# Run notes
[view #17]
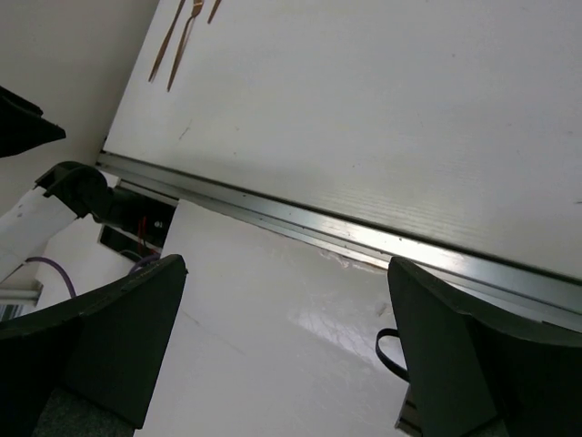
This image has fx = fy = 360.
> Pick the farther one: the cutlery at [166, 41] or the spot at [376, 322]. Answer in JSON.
{"value": "cutlery at [166, 41]"}
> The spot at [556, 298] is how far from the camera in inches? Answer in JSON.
{"value_in": 11.2}
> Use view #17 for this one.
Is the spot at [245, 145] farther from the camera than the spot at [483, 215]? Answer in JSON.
{"value": true}
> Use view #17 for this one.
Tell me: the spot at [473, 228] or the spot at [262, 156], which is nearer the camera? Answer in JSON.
{"value": "spot at [473, 228]"}
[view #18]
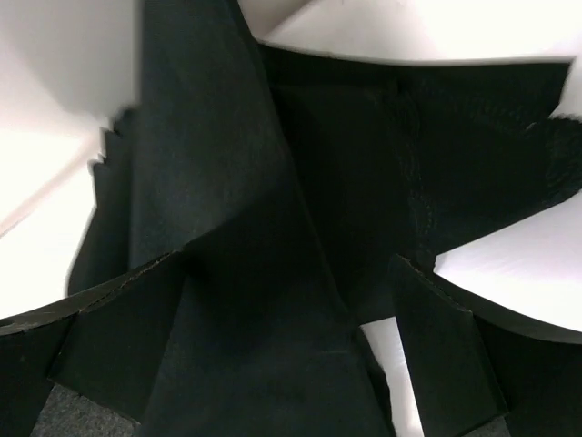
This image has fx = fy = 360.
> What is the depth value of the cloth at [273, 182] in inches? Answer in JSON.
{"value_in": 6.1}
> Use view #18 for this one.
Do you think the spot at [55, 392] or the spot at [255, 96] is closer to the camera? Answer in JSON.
{"value": "spot at [55, 392]"}
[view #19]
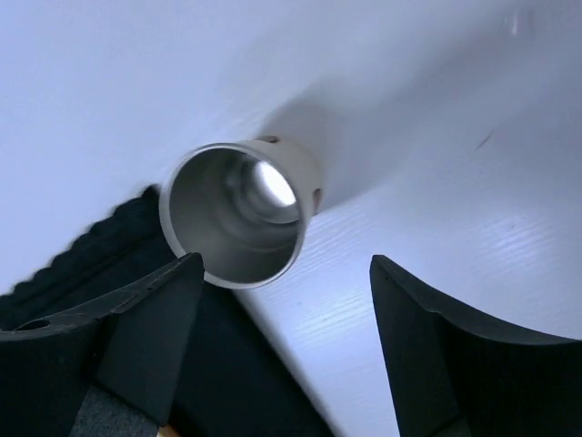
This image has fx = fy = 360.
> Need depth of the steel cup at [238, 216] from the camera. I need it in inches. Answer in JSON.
{"value_in": 10.1}
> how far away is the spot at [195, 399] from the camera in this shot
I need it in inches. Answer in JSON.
{"value_in": 13.6}
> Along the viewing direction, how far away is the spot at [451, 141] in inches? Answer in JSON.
{"value_in": 8.8}
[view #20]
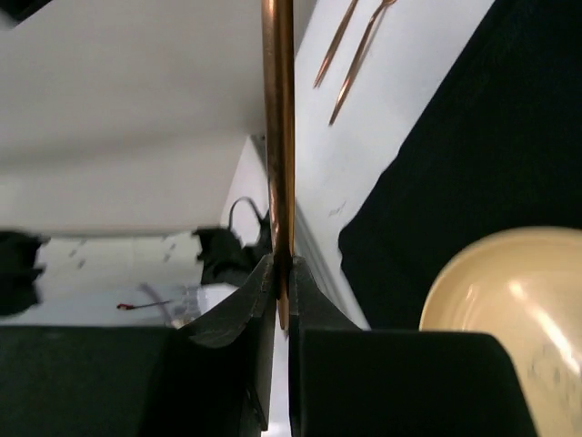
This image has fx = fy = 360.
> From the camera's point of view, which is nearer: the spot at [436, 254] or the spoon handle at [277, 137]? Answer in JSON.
{"value": "spoon handle at [277, 137]"}
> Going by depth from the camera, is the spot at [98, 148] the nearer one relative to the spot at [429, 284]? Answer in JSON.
{"value": false}
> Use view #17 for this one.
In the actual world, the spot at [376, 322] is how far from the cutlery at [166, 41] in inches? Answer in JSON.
{"value_in": 26.7}
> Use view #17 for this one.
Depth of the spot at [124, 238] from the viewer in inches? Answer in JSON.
{"value_in": 25.0}
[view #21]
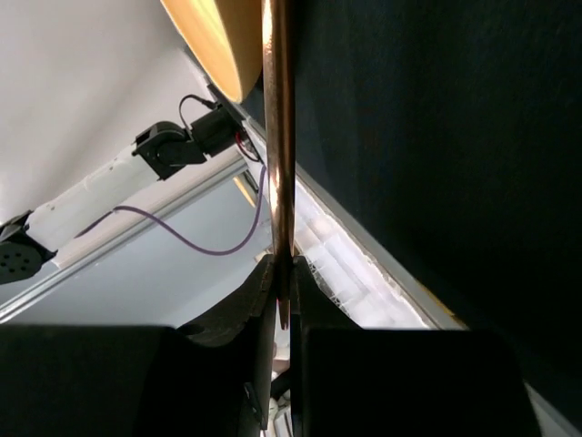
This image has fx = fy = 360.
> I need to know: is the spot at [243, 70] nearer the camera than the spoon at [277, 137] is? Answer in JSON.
{"value": false}
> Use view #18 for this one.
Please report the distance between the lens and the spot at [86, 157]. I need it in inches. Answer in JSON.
{"value_in": 11.9}
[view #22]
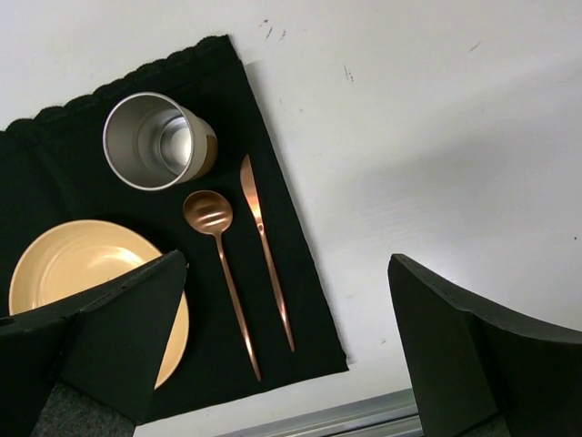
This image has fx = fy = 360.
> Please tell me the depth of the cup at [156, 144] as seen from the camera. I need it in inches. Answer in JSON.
{"value_in": 14.0}
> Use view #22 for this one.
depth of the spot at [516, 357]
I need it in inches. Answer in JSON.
{"value_in": 2.4}
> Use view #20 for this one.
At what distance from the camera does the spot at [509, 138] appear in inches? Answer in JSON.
{"value_in": 10.5}
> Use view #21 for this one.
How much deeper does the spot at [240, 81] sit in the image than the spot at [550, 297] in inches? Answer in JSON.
{"value_in": 2.5}
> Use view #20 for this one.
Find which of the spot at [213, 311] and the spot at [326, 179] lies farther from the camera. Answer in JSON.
{"value": "spot at [326, 179]"}
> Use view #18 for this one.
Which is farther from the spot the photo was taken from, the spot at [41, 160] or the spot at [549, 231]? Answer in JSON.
{"value": "spot at [41, 160]"}
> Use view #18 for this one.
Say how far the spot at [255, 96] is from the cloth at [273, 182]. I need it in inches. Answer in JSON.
{"value_in": 1.5}
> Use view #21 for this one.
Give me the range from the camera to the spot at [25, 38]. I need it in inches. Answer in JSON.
{"value_in": 24.5}
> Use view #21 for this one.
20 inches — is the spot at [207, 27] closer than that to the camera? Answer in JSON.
{"value": true}
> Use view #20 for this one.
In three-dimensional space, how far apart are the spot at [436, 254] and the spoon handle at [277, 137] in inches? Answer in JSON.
{"value_in": 10.0}
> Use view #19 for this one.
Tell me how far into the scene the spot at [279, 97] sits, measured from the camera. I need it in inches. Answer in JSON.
{"value_in": 9.5}
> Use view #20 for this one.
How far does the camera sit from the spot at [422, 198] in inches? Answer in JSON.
{"value_in": 13.4}
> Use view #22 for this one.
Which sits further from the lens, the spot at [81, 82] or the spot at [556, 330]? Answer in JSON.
{"value": "spot at [81, 82]"}
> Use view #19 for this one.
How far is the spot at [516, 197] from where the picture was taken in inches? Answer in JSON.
{"value_in": 8.8}
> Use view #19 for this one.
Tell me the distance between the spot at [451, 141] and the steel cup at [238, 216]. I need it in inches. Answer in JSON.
{"value_in": 5.9}
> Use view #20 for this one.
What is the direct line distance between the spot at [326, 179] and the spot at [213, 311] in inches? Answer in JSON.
{"value_in": 16.8}
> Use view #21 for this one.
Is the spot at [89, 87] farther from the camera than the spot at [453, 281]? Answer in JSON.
{"value": true}
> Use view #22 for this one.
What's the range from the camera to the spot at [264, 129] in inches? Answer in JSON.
{"value_in": 14.0}
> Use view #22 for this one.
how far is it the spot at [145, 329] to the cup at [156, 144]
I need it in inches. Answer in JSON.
{"value_in": 11.0}
